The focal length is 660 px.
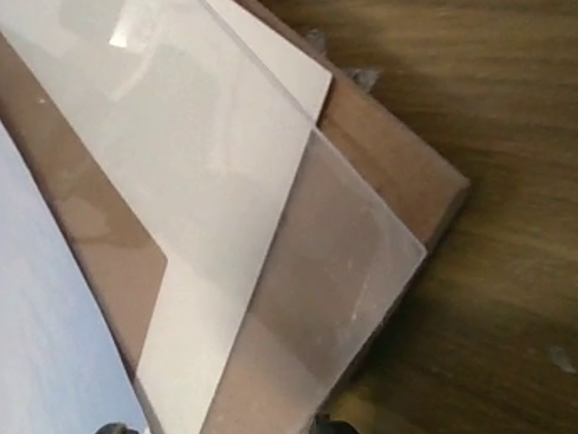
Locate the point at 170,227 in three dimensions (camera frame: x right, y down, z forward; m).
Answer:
(-0.023, 0.002, 0.128)

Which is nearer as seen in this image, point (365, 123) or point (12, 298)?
point (365, 123)

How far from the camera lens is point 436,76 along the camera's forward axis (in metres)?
0.083

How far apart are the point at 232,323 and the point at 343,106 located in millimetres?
45

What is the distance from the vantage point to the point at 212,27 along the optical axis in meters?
0.111

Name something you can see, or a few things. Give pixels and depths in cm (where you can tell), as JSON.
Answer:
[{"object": "brown backing board", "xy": [407, 165], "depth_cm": 8.5}, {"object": "clear sheet", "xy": [340, 266]}]

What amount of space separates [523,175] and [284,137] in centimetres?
3.7

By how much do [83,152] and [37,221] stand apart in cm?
4.2

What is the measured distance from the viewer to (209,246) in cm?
11.8

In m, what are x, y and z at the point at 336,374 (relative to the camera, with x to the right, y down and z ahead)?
(0.007, 0.023, 0.098)

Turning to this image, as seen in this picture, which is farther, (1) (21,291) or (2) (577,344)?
(1) (21,291)

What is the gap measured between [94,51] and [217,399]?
8.1 cm

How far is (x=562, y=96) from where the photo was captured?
0.071 meters

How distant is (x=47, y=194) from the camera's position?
0.178 meters

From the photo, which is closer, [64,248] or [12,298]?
[64,248]

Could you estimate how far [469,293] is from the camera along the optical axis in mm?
82

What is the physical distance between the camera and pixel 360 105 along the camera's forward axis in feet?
0.293

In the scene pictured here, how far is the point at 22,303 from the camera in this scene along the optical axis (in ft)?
0.678
